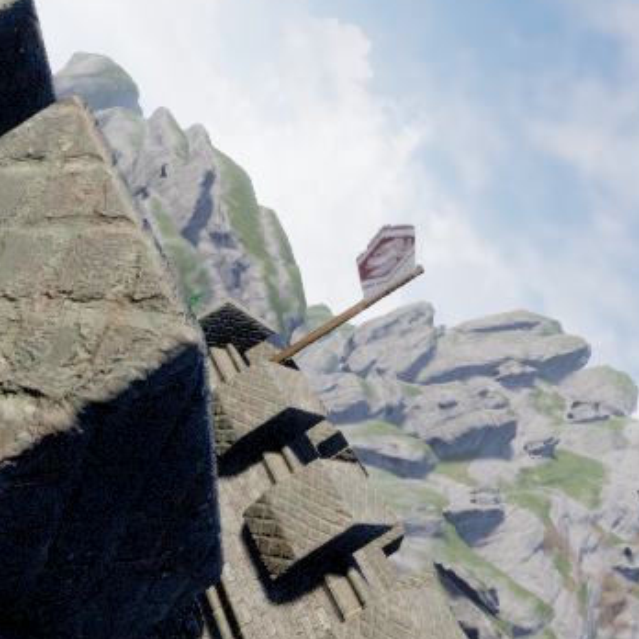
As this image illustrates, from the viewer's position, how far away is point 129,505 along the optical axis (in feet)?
5.02

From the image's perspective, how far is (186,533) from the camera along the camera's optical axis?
1789 mm

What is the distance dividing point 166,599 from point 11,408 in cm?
111

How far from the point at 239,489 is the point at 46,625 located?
396 inches

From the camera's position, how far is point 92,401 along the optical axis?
1238 millimetres

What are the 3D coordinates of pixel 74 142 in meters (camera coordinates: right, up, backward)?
(-0.80, 0.58, -1.81)

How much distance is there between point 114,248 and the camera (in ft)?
4.82

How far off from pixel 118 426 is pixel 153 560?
0.73m

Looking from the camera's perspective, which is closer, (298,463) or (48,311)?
(48,311)

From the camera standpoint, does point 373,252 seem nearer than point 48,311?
No

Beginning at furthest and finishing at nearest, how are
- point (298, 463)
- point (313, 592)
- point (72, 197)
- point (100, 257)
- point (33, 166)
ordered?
point (298, 463)
point (313, 592)
point (33, 166)
point (72, 197)
point (100, 257)

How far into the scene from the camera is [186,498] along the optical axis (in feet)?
5.40

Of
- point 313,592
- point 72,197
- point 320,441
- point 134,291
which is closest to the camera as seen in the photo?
point 134,291

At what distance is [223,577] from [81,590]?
32.1ft

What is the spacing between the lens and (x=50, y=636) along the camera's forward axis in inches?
71.9

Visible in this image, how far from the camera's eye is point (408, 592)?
31.7ft

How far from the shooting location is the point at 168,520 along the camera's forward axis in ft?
5.52

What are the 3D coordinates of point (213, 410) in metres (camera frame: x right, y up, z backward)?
(-2.26, -1.88, -12.12)

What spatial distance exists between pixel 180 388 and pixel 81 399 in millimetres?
216

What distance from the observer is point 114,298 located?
1.37 meters

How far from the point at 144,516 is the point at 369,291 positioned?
1238 cm

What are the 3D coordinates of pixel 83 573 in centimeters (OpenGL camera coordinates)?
(-69, -73, -166)

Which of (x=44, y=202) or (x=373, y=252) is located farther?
(x=373, y=252)
